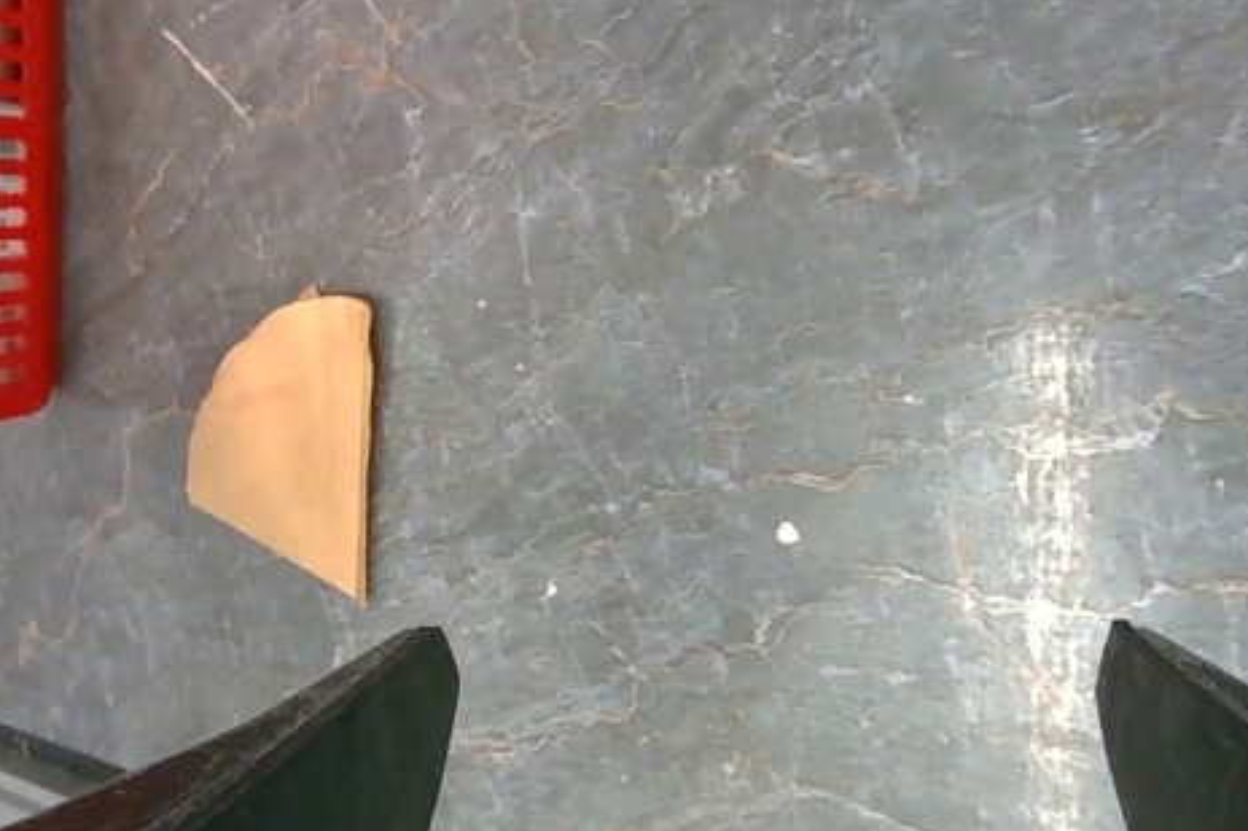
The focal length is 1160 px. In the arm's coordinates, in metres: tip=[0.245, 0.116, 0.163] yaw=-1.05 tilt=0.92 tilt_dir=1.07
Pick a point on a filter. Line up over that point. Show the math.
Filter: at (294, 439)
Spot straight below the gripper: (1139, 513)
Gap right in the image ~ -0.322 m
Gap up in the image ~ 0.006 m
Image right, in the arm's axes = (cos(yaw), sin(yaw)) = (cos(-1.05), sin(-1.05)) = (0.498, -0.867)
Image up, in the arm's axes = (-sin(yaw), cos(yaw)) = (0.867, 0.498)
Move = gap right * image right + gap up * image up = -0.322 * (0.498, -0.867) + 0.006 * (0.867, 0.498) = (-0.155, 0.282) m
Target = tip + move = (0.245, 0.116) + (-0.155, 0.282) = (0.090, 0.398) m
Distance to move = sqrt((-0.155)**2 + 0.282**2) = 0.322 m
Lined up to begin with (within 0.02 m)? 0.322 >= 0.02, so no
